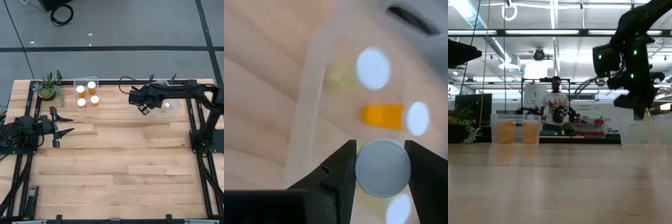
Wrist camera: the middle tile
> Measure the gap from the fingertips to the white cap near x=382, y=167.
About 18 millimetres.
